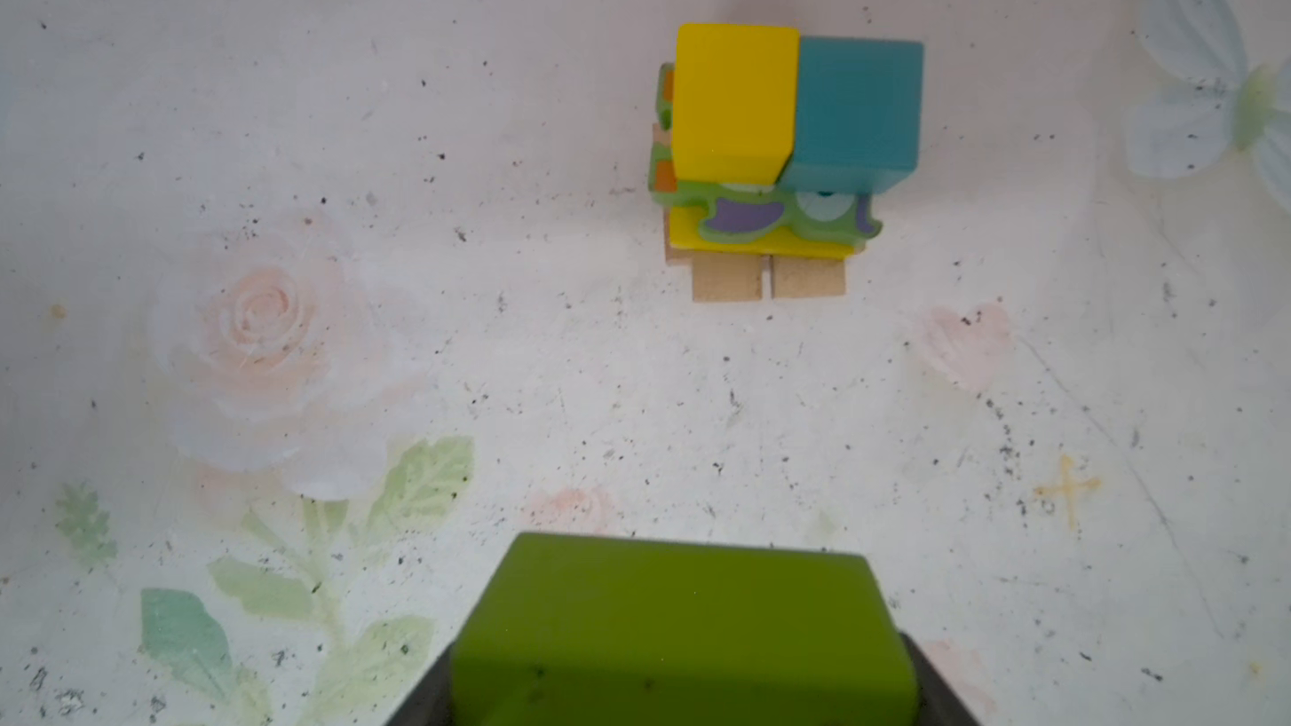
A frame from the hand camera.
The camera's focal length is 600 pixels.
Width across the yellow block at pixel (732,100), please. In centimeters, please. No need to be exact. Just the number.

3

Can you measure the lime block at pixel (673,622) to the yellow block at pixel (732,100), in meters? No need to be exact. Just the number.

0.11

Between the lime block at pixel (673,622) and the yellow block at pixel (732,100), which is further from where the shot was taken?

yellow block

